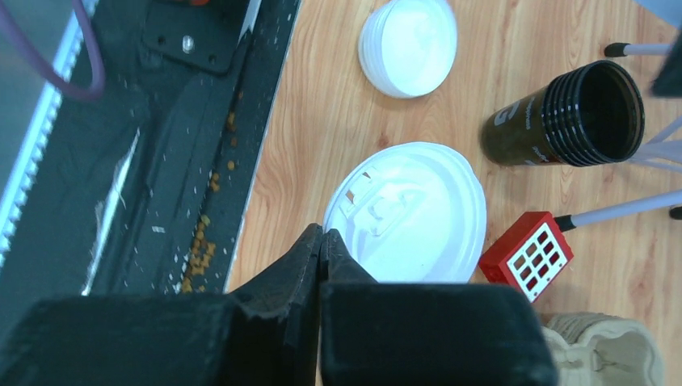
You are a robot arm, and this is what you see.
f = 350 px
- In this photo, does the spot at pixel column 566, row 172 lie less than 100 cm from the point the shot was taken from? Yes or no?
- Yes.
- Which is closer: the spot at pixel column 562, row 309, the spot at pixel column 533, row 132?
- The spot at pixel column 533, row 132.
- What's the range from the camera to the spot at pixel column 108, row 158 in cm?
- 26.1 cm.
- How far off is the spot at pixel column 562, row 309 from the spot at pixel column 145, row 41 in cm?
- 53.0 cm.
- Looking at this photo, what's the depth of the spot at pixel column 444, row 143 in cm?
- 38.2 cm.
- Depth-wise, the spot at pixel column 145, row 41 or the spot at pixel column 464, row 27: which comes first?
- The spot at pixel column 145, row 41.
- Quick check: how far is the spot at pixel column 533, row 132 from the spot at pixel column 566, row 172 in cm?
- 17.6 cm.
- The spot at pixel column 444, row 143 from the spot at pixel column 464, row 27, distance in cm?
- 14.5 cm.
